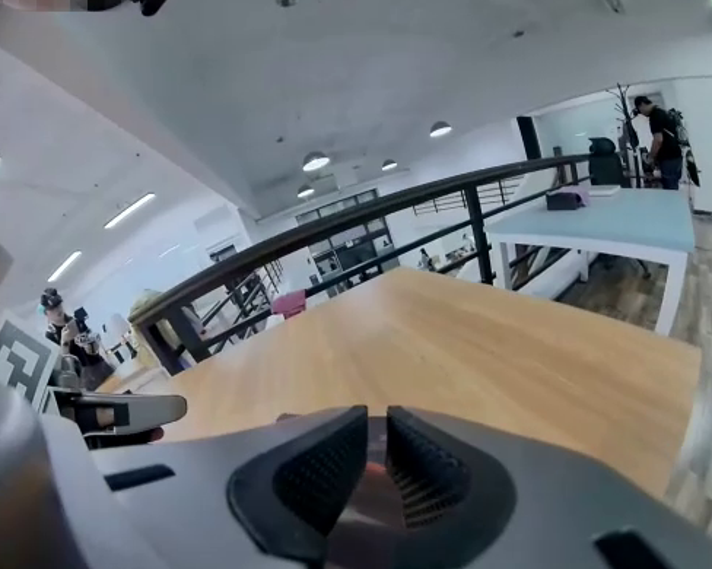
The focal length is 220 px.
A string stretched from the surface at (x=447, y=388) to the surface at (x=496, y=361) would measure 8cm.
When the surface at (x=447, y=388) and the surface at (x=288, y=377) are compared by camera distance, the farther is the surface at (x=288, y=377).
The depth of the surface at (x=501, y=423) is 17cm.
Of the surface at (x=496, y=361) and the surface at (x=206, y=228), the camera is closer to the surface at (x=496, y=361).
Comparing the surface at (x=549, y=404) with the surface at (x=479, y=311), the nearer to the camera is the surface at (x=549, y=404).
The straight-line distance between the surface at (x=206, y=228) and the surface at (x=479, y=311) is 568cm.
